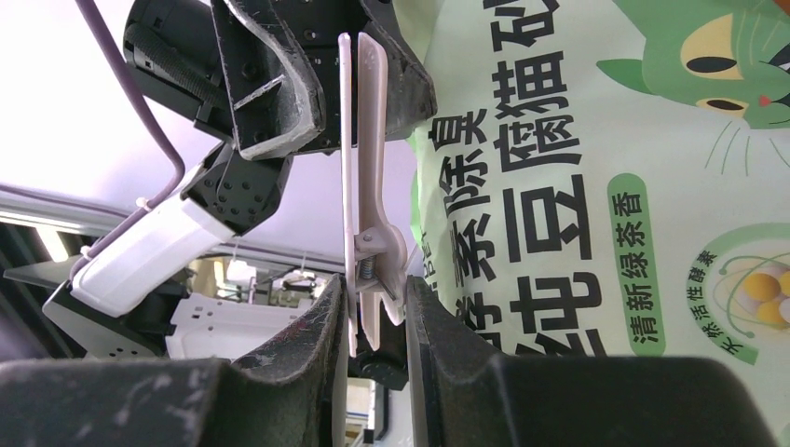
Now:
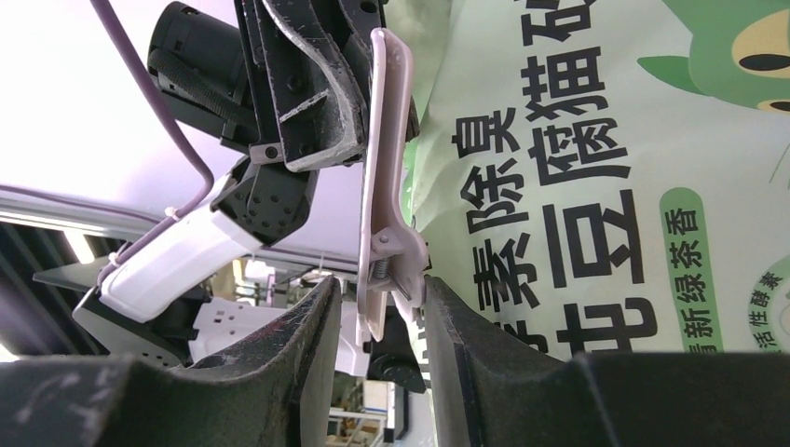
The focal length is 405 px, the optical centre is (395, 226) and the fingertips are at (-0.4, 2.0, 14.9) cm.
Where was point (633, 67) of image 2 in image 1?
[593, 70]
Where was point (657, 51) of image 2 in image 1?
[614, 55]
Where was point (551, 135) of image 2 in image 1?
[515, 129]
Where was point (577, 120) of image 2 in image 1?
[539, 117]
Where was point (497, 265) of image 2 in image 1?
[460, 244]
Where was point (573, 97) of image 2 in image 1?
[538, 98]
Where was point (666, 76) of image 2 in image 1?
[621, 78]
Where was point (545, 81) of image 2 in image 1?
[513, 84]
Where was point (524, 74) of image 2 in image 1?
[494, 77]
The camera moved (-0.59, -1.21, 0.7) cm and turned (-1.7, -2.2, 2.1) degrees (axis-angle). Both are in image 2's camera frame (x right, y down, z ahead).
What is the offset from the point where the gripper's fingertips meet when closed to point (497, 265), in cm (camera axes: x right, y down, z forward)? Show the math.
In image 1: (460, 244)
Lens distortion: small
With the camera's turn undone = (460, 244) rotated by (1.7, 2.2, -2.1) degrees = (476, 229)
Parallax in y = 229 - 265 = -36 px
Pixels from centre = 229 - 226 = 3 px
Depth = (focal length * move down - pixels from centre * move ahead) / parallax = (405 * (-1.21) - 3 * 0.7) / (-36) = (-490.05 - 2.1) / (-36) = -492.15 / (-36) = 13.7 cm
Right of the camera = (x - centre x) * depth / focal length = (497 - 395) * 13.7 / 405 = 3.5 cm
Down from the camera = (y - centre y) * depth / focal length = (265 - 226) * 13.7 / 405 = 1.3 cm
Offset = (right, down, depth) - fingertips = (3.5, 1.3, 13.7) - (-0.4, 2.0, 14.9) = (3.9, -0.7, -1.2) cm
If I closed now, would that point be between the fingertips? maybe
